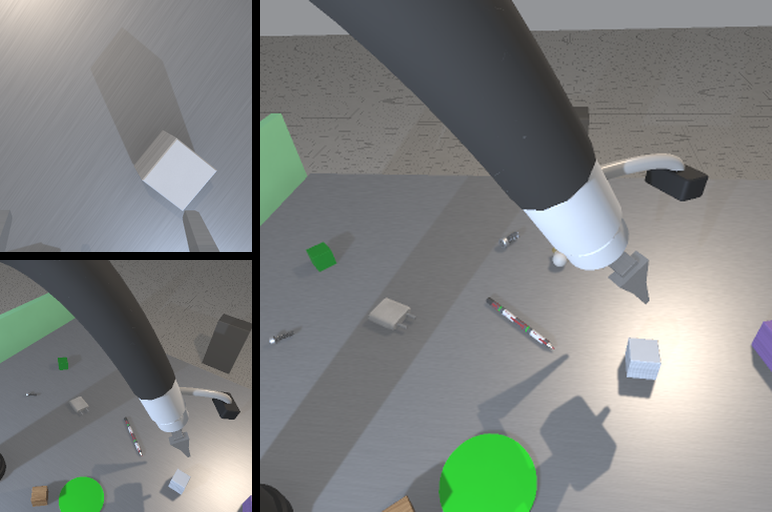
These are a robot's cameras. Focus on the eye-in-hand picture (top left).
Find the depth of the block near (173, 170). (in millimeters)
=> Roughly 175 millimeters.
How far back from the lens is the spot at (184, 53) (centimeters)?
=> Roughly 20.0 centimeters.
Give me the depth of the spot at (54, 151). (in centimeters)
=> Roughly 19.6 centimeters.
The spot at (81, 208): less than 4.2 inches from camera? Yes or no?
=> No.
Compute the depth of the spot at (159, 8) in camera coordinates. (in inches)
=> Roughly 7.6 inches.
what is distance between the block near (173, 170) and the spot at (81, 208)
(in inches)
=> Roughly 3.0 inches.
